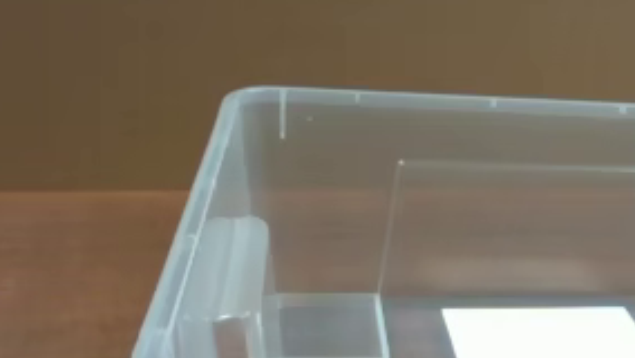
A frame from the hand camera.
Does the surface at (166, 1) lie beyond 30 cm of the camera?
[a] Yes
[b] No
a
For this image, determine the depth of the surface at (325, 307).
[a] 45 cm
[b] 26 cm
a
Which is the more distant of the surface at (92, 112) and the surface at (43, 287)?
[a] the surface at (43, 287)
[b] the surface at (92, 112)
b
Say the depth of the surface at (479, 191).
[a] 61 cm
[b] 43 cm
b
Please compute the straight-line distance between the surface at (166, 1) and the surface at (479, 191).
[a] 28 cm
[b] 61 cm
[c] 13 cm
a
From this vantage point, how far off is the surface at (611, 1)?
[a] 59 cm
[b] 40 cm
a
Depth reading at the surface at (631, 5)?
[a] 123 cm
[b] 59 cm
b
